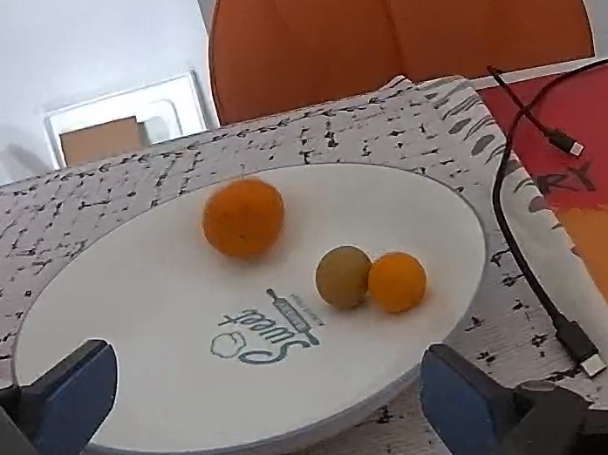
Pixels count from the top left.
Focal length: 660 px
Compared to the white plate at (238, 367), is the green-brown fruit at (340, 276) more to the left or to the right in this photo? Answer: Right
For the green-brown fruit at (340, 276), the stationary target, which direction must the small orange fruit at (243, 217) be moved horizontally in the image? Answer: Right
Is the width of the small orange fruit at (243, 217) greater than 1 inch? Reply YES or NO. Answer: YES
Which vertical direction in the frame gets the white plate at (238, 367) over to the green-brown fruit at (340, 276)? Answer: Up
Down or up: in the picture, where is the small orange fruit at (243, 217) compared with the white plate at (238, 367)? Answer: Up
